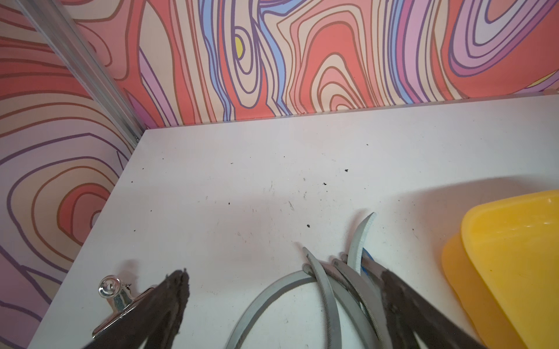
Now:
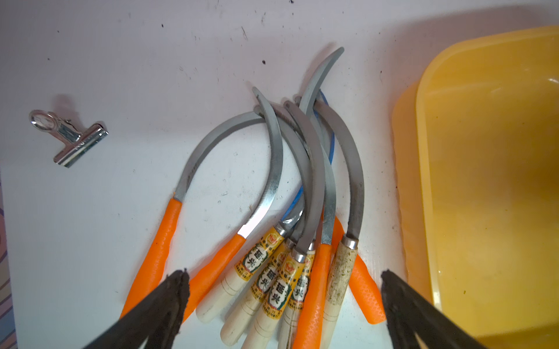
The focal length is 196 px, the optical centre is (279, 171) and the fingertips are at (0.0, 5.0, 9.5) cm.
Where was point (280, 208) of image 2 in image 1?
out of view
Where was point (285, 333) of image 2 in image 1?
out of view
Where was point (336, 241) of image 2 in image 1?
out of view
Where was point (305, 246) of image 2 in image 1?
out of view
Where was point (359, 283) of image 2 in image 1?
out of view
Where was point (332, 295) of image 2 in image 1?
out of view
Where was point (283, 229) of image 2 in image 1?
out of view
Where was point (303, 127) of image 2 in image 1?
[357, 285]
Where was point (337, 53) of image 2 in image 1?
[371, 217]
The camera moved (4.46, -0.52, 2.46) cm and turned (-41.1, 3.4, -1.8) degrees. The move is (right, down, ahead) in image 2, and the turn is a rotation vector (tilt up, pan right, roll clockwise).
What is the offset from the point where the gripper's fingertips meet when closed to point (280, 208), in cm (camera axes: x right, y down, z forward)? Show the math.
Same point in image 1: out of view, so can't triangulate
Depth by eye: about 24.3 cm
Right of the camera: about 0.2 cm
Down from the camera: about 4.3 cm
Offset = (right, down, depth) - fingertips = (0.2, 4.3, 24.3) - (0.0, 5.0, 9.5) = (0.2, -0.7, 14.8) cm
If I closed now, would that point be between the fingertips? no
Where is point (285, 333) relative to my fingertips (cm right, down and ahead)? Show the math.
Same point in image 1: out of view, so can't triangulate
Depth by eye: about 23.0 cm
Right of the camera: about 0.7 cm
Down from the camera: about 17.8 cm
Offset = (right, down, depth) - fingertips = (0.7, 17.8, 23.0) - (0.0, 5.0, 9.5) = (0.7, 12.8, 13.5) cm
If I closed now, would that point be between the fingertips? no
